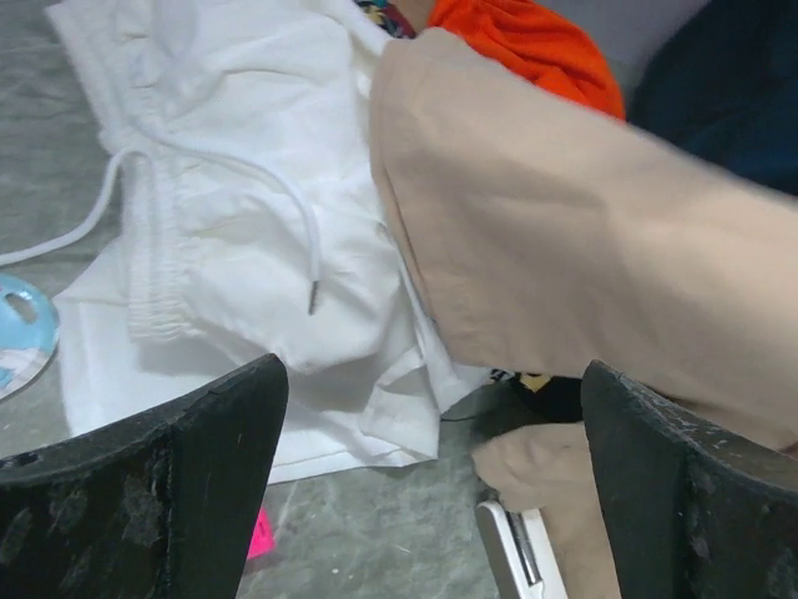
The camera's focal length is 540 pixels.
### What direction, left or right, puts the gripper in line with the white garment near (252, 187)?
left

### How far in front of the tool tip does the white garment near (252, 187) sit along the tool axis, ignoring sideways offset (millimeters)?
167

